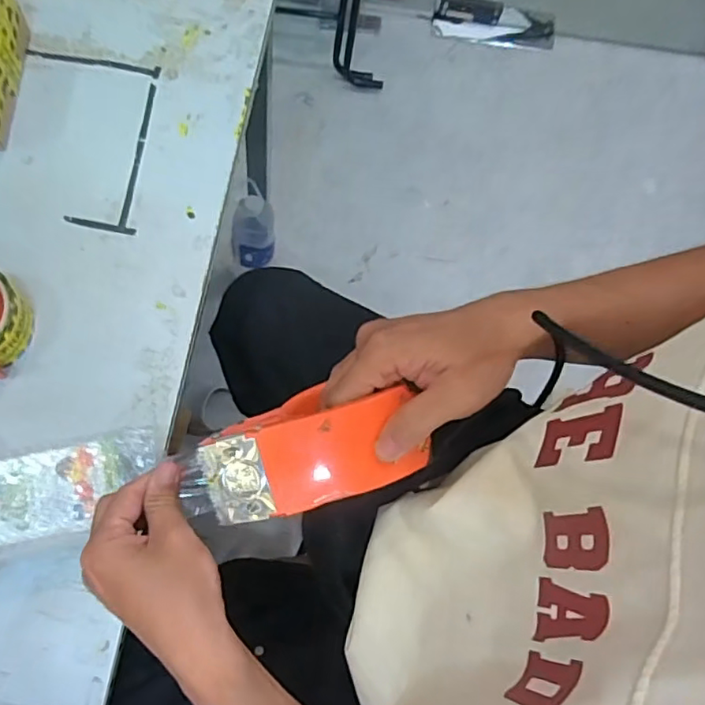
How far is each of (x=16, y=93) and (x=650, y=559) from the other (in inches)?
27.19

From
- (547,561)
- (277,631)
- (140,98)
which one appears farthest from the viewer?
(140,98)

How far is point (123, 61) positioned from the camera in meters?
0.642

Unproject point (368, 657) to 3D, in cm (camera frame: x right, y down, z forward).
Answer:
(1.0, 21.5, 39.2)

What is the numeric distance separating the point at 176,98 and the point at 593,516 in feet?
1.916

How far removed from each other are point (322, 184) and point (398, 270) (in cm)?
28.6

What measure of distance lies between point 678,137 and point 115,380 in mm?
1625

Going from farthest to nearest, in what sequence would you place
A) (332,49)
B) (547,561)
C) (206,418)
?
(332,49) → (206,418) → (547,561)

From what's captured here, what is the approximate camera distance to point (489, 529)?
0.337 m

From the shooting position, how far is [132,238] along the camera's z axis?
1.907ft

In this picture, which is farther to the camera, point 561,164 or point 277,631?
point 561,164

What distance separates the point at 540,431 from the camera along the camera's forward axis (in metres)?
0.328

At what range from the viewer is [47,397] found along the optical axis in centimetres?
52.4

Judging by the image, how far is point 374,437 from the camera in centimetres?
35.7

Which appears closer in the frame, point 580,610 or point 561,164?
point 580,610

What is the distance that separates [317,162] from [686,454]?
1.376 meters

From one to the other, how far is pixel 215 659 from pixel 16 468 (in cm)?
24.8

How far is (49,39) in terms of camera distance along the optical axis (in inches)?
24.89

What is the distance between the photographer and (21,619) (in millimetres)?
454

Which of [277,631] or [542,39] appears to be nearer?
[277,631]

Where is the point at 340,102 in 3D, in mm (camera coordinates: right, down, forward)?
(-47, -625, 1564)

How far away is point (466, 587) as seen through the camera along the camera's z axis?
34.6 cm

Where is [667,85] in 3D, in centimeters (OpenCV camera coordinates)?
(78.0, -66.5, 171.0)
